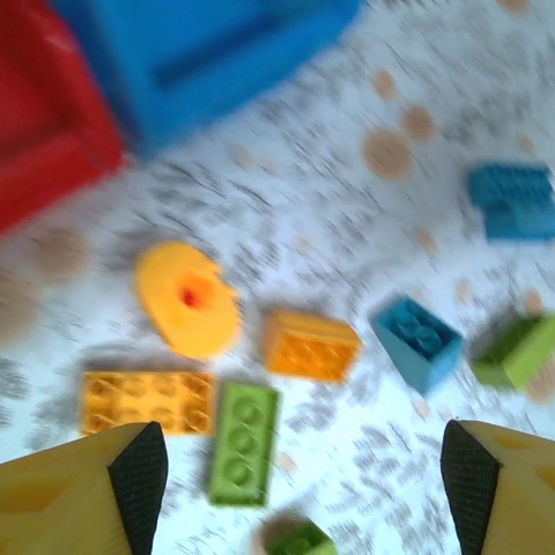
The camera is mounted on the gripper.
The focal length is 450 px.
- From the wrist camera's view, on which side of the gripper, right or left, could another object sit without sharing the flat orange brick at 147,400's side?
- Right.
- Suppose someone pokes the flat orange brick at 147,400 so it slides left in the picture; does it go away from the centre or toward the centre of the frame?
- Away from the centre.
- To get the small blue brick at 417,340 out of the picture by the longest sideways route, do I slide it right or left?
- Left.
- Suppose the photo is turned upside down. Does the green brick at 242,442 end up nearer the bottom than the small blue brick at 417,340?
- No.
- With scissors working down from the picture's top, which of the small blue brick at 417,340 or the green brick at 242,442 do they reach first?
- The small blue brick.
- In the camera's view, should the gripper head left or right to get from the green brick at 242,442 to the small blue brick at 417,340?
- Right.
